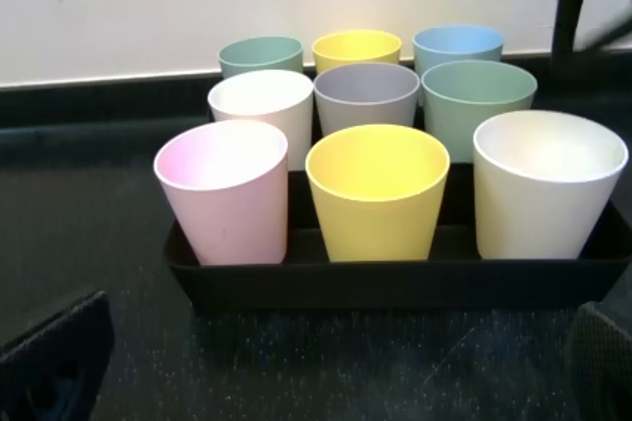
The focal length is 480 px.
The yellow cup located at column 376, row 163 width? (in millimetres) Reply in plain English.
The physical width of the yellow cup located at column 376, row 163 comes out to 64 mm.
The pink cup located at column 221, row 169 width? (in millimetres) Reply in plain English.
The physical width of the pink cup located at column 221, row 169 comes out to 66 mm.
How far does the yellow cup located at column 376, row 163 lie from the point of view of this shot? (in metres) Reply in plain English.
The depth of the yellow cup located at column 376, row 163 is 0.287 m.
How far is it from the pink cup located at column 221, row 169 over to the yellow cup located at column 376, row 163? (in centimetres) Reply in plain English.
A straight line from the pink cup located at column 221, row 169 to the yellow cup located at column 376, row 163 would be 9.4 cm long.
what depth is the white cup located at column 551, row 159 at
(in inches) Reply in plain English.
The distance between the lens and the white cup located at column 551, row 159 is 10.9 in.
